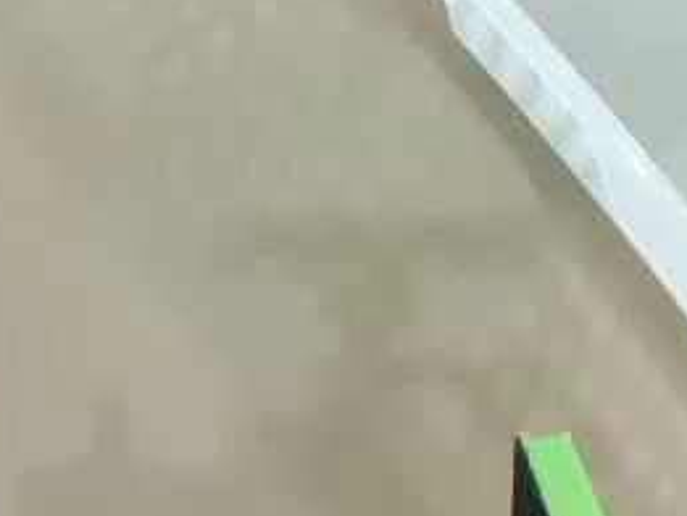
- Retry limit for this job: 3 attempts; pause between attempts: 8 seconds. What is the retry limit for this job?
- 3 attempts
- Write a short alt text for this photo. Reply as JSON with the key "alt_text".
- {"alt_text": "Blurry close view of a plain surface with objects partly in view at the edges"}
- 51 centimetres — is point 164,30 closer than that to the camera?
- Yes.
- What's the range from the camera to point 93,459? Tell me briefly.
- Point 93,459 sits about 24.7 centimetres away.
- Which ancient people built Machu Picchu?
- The Inca
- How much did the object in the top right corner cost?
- The photo can't show what it cost.
- From where the camera stands, is point 659,201 or the counter at 119,230 closer? Tell me briefly.
- point 659,201
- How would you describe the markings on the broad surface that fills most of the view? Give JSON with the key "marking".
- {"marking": "soft, blurry mottling with faint darker patches"}
